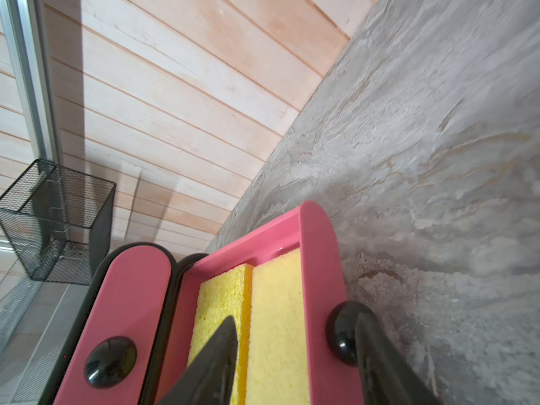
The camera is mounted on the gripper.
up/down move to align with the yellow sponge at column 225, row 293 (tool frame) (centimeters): down by 8
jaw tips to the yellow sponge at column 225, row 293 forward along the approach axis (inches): 3
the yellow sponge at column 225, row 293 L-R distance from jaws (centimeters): left by 7
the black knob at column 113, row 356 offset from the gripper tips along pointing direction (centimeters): 4
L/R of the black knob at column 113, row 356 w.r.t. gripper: left
